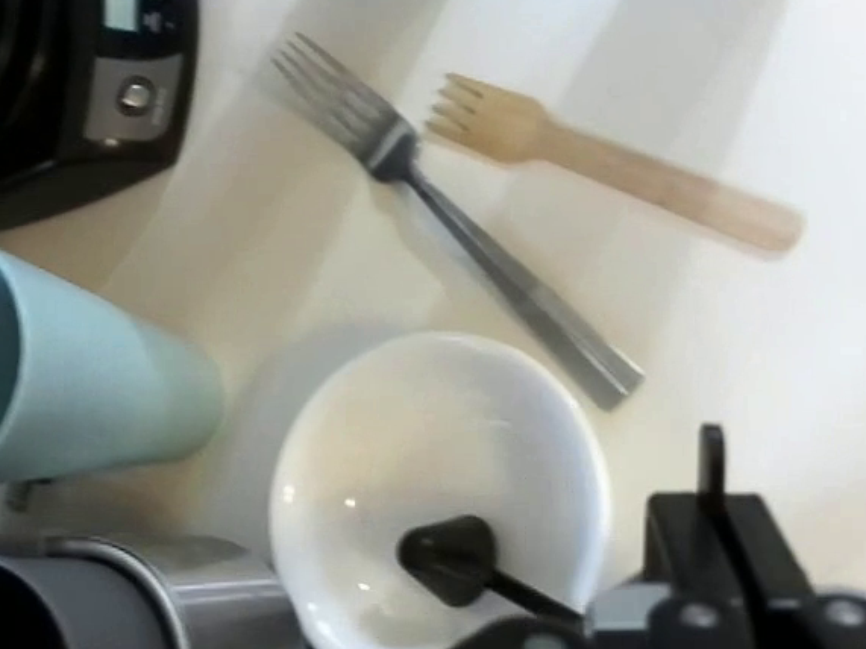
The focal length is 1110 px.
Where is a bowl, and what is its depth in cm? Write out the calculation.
Pixel: (349, 438)
Opposite edges: (274, 563), (590, 426)
Apparent size = √((590 - 274)² + (563 - 426)²) = 344 px
True size ≈ 13.4 cm
Distance from the camera = focal length · true size / apparent size = 1110 · 13.4 / 344 = 43.2 cm
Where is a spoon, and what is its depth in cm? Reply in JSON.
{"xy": [455, 561], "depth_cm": 40.4}
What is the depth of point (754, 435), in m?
0.394
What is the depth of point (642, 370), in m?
0.410
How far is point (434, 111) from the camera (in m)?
0.453
